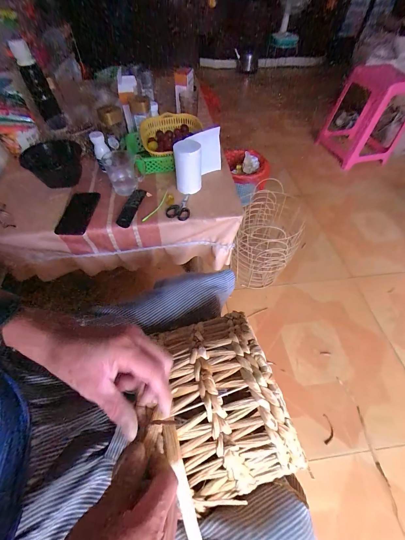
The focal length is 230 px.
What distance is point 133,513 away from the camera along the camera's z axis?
0.183 metres

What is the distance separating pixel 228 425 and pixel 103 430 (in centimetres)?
18.1

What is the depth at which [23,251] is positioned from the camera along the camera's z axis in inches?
25.40

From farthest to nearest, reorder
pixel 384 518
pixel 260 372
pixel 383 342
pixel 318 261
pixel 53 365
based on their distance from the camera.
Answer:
pixel 318 261 → pixel 383 342 → pixel 384 518 → pixel 260 372 → pixel 53 365

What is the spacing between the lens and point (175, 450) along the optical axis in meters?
0.256

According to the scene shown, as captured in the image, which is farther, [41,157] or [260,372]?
[41,157]

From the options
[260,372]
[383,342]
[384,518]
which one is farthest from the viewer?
[383,342]

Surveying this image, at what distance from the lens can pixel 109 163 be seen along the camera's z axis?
2.196 feet

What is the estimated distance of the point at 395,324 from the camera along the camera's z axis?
0.870 m

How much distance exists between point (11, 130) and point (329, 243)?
1.276m

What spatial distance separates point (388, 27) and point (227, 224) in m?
1.846

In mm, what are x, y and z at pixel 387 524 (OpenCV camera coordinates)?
(472, 647, 575)

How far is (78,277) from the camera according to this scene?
71.8 cm

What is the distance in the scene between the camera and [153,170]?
0.716 m

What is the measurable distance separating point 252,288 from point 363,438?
58.8 cm

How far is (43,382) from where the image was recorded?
0.322 metres

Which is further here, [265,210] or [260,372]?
[265,210]

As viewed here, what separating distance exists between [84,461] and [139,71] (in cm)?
102.4

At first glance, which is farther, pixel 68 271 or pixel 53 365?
pixel 68 271

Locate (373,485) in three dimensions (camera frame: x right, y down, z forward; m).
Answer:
(0.470, 0.595, 0.622)

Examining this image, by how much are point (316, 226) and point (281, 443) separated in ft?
3.471

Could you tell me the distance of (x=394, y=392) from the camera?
0.760 meters

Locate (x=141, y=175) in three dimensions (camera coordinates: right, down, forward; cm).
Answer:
(-18.7, -29.0, 69.6)
